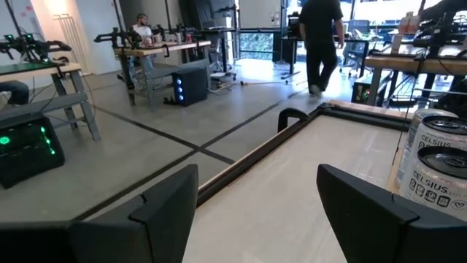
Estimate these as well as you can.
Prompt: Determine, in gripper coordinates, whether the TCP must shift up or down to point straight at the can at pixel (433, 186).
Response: Down

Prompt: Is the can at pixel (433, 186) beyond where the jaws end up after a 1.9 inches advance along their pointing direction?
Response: Yes

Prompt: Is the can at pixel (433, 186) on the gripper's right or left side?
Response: Right

